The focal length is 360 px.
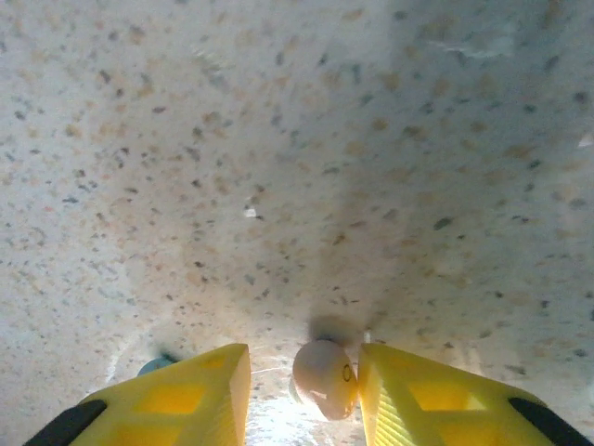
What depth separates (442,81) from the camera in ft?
0.173

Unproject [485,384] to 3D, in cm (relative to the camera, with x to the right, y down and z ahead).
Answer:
(3.5, 2.9, 6.7)

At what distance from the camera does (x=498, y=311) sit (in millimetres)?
74

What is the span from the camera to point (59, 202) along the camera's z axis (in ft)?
0.317

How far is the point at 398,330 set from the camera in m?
0.087

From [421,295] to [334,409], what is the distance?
1.35 inches

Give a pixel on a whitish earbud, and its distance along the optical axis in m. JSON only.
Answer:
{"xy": [326, 379], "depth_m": 0.085}

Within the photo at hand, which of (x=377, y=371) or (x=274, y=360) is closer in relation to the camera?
(x=377, y=371)

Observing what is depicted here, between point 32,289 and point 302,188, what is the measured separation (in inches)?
4.74

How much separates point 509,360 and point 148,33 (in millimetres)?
99

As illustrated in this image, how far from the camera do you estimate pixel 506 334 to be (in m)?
0.077

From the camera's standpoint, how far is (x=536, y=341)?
2.98 inches

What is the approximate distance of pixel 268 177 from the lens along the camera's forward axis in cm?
7.2

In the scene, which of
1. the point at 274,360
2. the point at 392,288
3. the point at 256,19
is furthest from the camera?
the point at 274,360

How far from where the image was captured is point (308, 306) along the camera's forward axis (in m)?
0.091

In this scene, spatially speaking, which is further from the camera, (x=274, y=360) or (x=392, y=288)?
(x=274, y=360)

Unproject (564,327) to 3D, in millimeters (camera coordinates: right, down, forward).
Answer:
(53, 20, 72)

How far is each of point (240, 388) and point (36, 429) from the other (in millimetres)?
280
